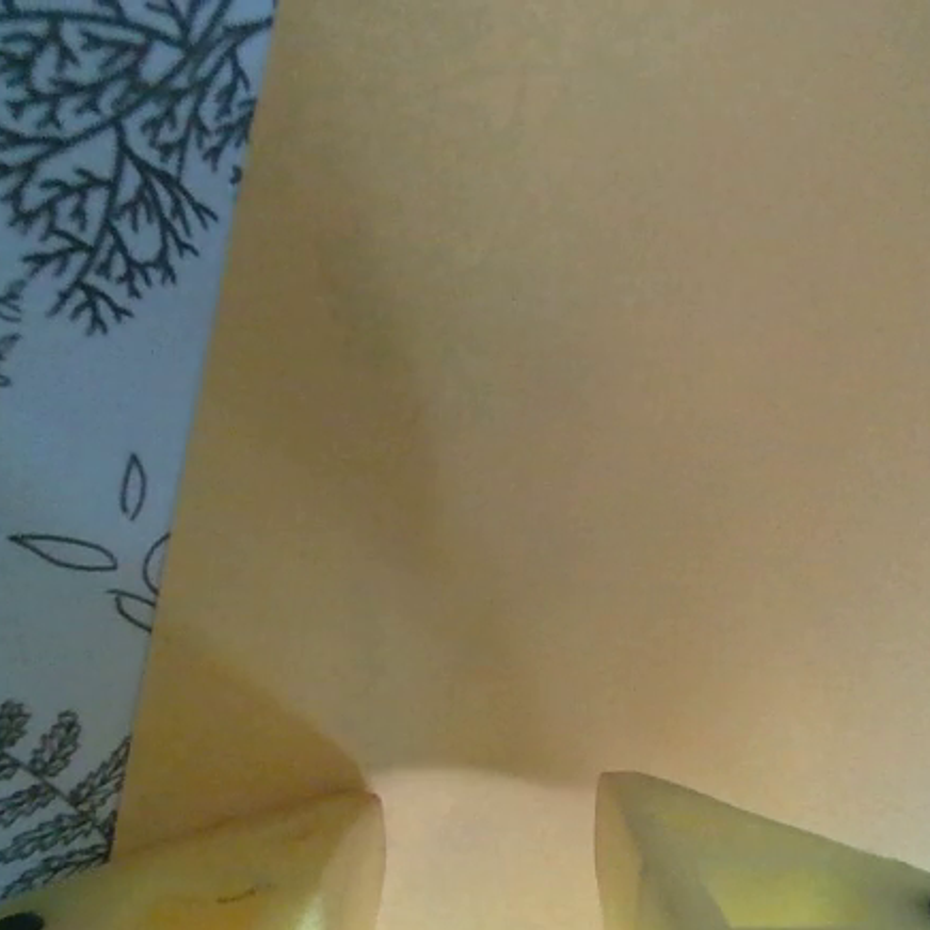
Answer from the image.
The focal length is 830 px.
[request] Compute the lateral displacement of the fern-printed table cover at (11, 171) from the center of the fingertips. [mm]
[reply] 31 millimetres to the left
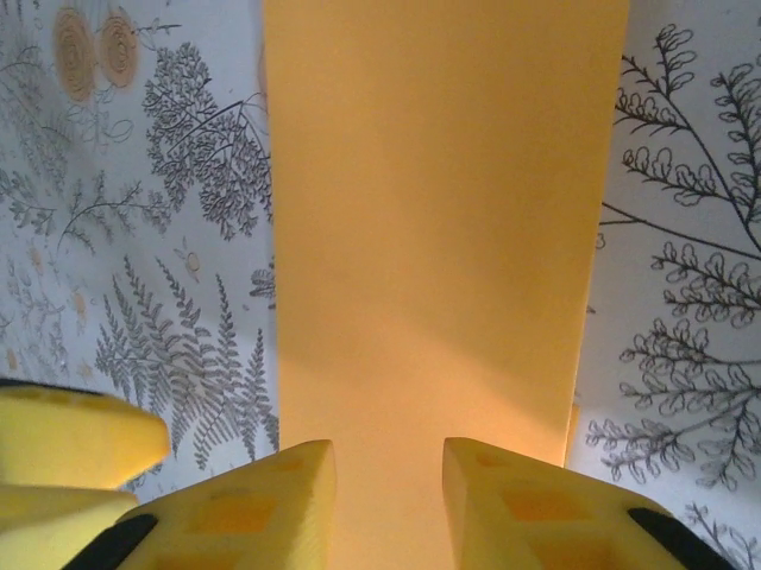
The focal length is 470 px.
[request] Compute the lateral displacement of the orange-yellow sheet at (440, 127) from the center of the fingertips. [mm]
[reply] 13 millimetres to the right
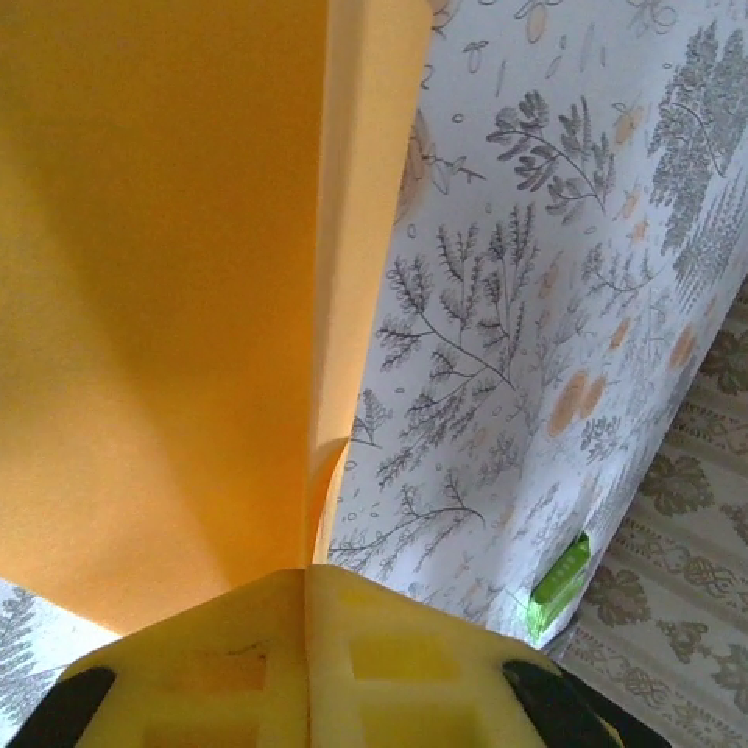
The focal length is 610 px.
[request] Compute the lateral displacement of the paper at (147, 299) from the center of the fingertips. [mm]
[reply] 27 millimetres to the left
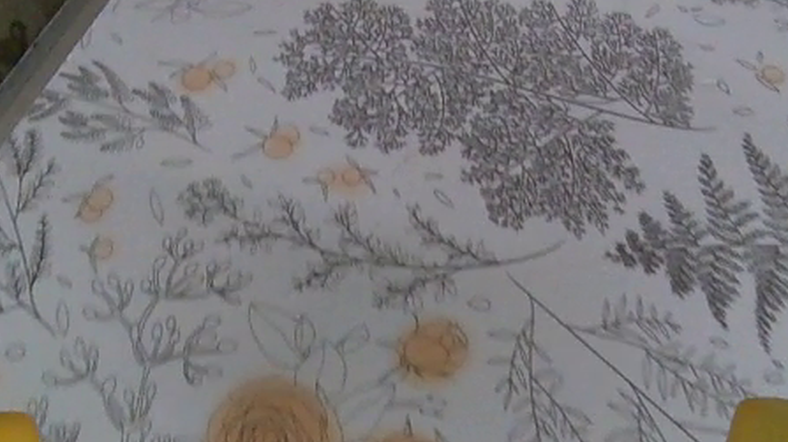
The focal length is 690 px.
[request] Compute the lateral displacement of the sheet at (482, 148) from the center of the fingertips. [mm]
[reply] 38 millimetres to the right
